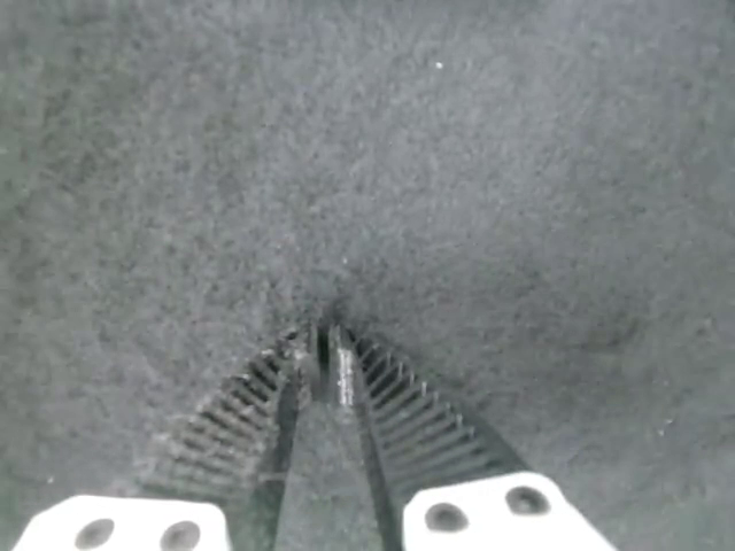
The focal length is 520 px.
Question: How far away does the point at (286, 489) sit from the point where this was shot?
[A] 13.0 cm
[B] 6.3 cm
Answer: A

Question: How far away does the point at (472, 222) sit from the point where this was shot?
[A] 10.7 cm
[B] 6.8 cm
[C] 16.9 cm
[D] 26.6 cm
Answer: A

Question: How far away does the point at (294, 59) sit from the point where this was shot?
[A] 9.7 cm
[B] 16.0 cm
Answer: A

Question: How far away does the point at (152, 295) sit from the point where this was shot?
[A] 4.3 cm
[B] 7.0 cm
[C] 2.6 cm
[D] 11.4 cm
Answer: D

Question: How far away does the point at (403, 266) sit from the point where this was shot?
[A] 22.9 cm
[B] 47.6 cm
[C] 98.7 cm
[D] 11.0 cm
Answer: D

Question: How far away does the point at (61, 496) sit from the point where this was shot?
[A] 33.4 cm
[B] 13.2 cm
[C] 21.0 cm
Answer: B

